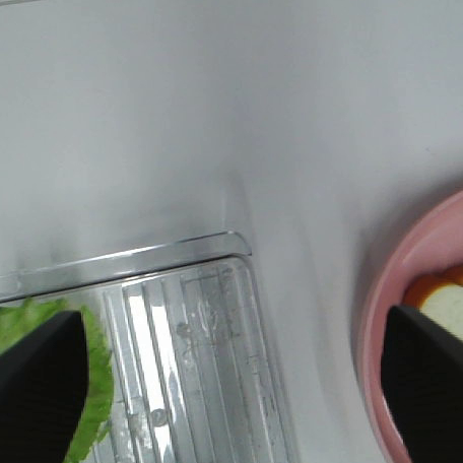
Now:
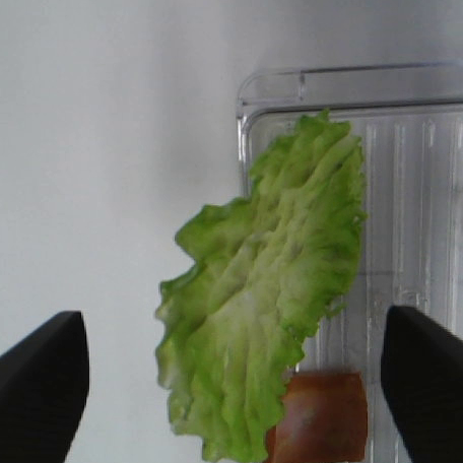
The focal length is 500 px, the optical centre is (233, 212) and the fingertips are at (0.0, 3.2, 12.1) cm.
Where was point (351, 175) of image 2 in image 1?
[87, 330]
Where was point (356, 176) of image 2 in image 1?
[92, 330]
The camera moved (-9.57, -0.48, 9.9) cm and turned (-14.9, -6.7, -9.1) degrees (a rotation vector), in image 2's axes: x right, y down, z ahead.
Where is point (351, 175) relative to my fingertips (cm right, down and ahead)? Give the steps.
In image 1: (87, 330)
Lens distortion: small
With the camera's turn undone = (87, 330) rotated by (14.9, 6.7, 9.1) degrees = (145, 178)
Disparity in x = 145 − 351 = -206 px
Pixels from centre = 145 − 233 = -88 px
Depth = (focal length × move right − pixels from centre × move ahead) ÷ disparity = (500 × (-9.57) − (-88) × 9.9) ÷ (-206) = (-4785 − (-871.2)) ÷ (-206) = -3913.8 ÷ (-206) = 19.0 cm
Right of the camera = (x − centre x) × depth ÷ focal length = (351 − 233) × 19.0 ÷ 500 = 4.5 cm
Down from the camera = (y − centre y) × depth ÷ focal length = (175 − 212) × 19.0 ÷ 500 = -1.4 cm
From the fingertips = (right, down, depth) − fingertips = (4.5, -1.4, 19.0) − (0.0, 3.2, 12.1) = (4.5, -4.6, 6.9) cm
Between the fingers? no
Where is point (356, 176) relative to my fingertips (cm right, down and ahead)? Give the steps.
In image 1: (92, 330)
Lens distortion: small
With the camera's turn undone = (92, 330) rotated by (14.9, 6.7, 9.1) degrees = (150, 179)
Disparity in x = 150 − 356 = -206 px
Pixels from centre = 150 − 233 = -83 px
Depth = (focal length × move right − pixels from centre × move ahead) ÷ disparity = (500 × (-9.57) − (-83) × 9.9) ÷ (-206) = (-4785 − (-821.7)) ÷ (-206) = -3963.3 ÷ (-206) = 19.2 cm
Right of the camera = (x − centre x) × depth ÷ focal length = (356 − 233) × 19.2 ÷ 500 = 4.7 cm
Down from the camera = (y − centre y) × depth ÷ focal length = (176 − 212) × 19.2 ÷ 500 = -1.4 cm
From the fingertips = (right, down, depth) − fingertips = (4.7, -1.4, 19.2) − (0.0, 3.2, 12.1) = (4.7, -4.6, 7.1) cm
Between the fingers? no
